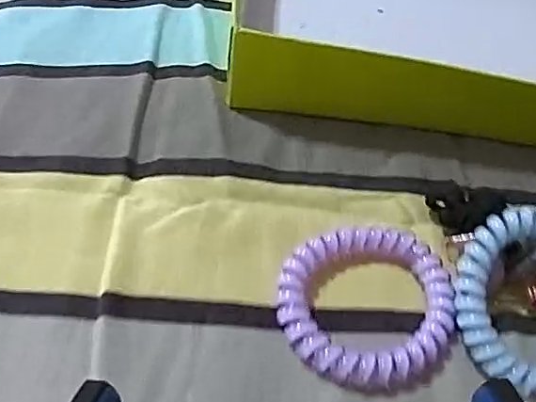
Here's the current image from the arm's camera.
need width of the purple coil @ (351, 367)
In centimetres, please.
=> Just about 5.2 centimetres.
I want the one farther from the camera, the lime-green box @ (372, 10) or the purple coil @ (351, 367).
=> The lime-green box, it's more distant.
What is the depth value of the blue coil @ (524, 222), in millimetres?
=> Around 163 millimetres.
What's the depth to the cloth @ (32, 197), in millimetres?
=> About 176 millimetres.
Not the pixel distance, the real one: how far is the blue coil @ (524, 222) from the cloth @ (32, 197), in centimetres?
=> About 15.5 centimetres apart.
